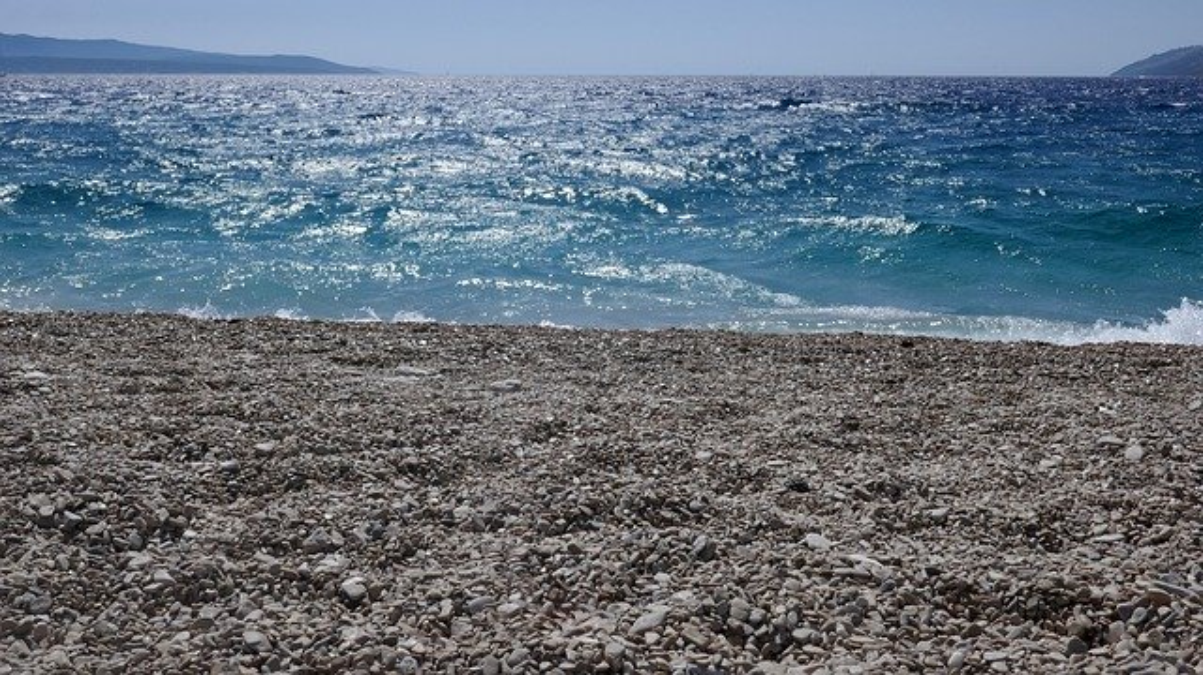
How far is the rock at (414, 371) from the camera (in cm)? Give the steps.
Opposite edges: (395, 369), (433, 373)
Real size ~ 28.1 cm
Size in the image = sqrt((433 - 395)**2 + (373 - 369)**2) = 38 px
Focal length ~ 1030 px
Distance = focal length * real size / size in the image = 1030 * 28.1 / 38 = 761.7 cm
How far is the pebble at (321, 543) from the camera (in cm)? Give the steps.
Opposite edges: (301, 544), (336, 544)
Real size ~ 15.4 cm
Size in the image = 336 - 301 = 35 px
Distance = focal length * real size / size in the image = 1030 * 15.4 / 35 = 453.2 cm
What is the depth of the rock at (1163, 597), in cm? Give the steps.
Opposite edges: (1145, 589), (1180, 601)
Real size ~ 14.3 cm
Size in the image = sqrt((1180 - 1145)**2 + (601 - 589)**2) = 37 px
Distance = focal length * real size / size in the image = 1030 * 14.3 / 37 = 398.1 cm
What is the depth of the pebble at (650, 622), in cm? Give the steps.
Opposite edges: (628, 632), (668, 610)
Real size ~ 17.4 cm
Size in the image = sqrt((668 - 628)**2 + (632 - 610)**2) = 46 px
Distance = focal length * real size / size in the image = 1030 * 17.4 / 46 = 389.6 cm
